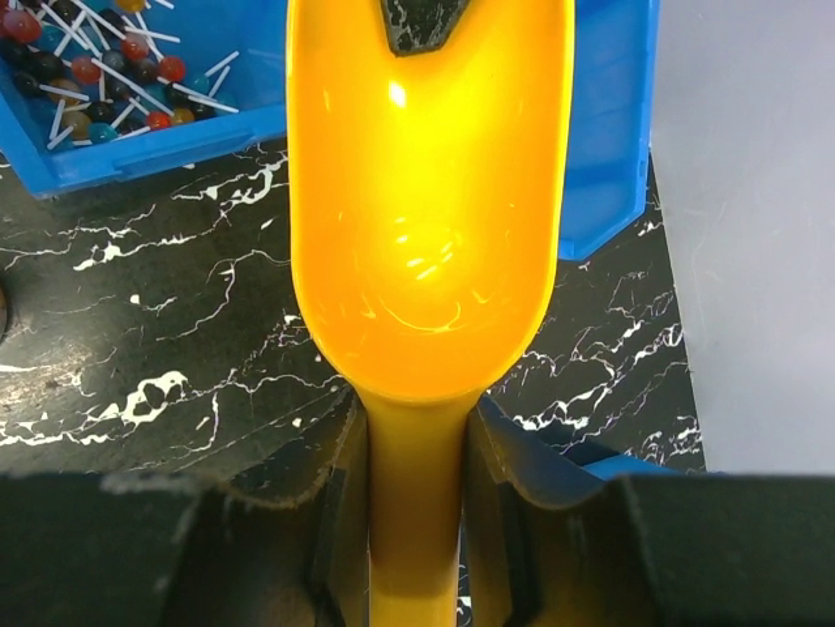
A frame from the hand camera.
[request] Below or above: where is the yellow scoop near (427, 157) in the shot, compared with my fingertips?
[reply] In the shot, the yellow scoop near (427, 157) is above the fingertips.
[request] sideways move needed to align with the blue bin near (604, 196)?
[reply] That's 14.3 cm right.
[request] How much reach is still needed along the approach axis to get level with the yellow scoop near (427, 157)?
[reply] Estimated 3.0 cm.
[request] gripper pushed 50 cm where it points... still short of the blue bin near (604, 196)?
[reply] no
